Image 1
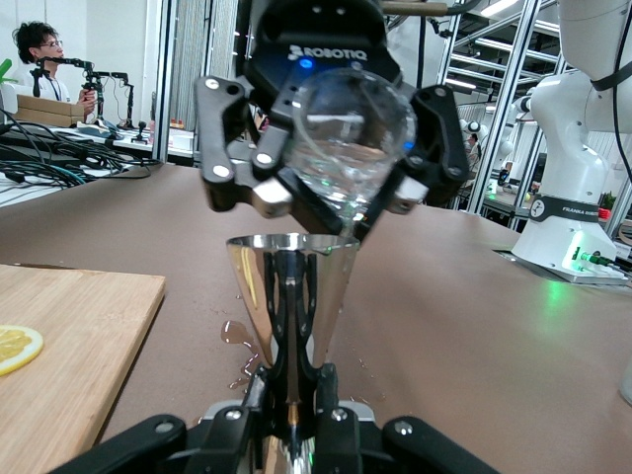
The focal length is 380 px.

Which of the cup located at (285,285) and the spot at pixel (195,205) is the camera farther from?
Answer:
the spot at pixel (195,205)
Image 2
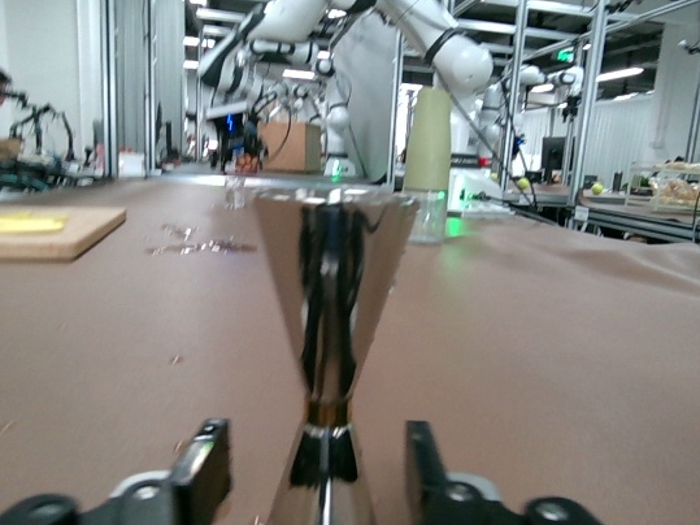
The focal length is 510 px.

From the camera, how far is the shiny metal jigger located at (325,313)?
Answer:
12.4 cm
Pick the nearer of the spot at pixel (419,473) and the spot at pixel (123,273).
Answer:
the spot at pixel (419,473)
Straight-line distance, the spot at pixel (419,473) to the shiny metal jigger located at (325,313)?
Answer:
4.7 cm
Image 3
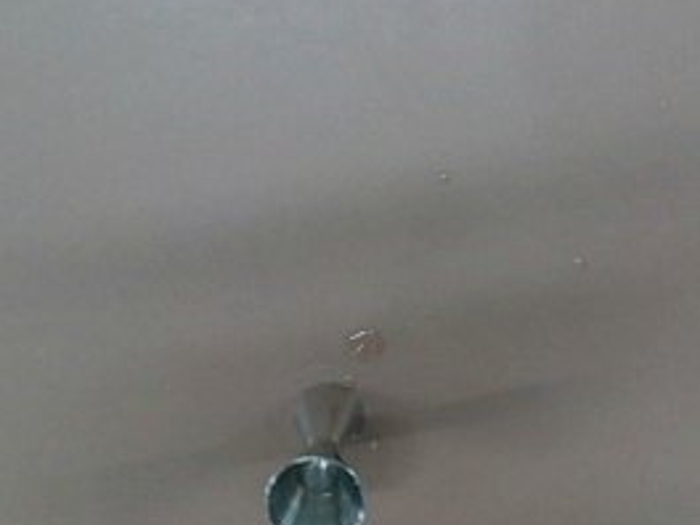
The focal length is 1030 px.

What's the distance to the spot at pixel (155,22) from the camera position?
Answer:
55.4 cm
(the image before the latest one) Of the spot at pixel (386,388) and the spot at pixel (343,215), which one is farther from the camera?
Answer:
the spot at pixel (386,388)
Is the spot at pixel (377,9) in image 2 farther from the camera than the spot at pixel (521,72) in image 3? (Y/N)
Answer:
Y
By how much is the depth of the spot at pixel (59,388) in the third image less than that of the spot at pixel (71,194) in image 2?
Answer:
55.7 cm
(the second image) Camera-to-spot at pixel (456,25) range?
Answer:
105.9 cm
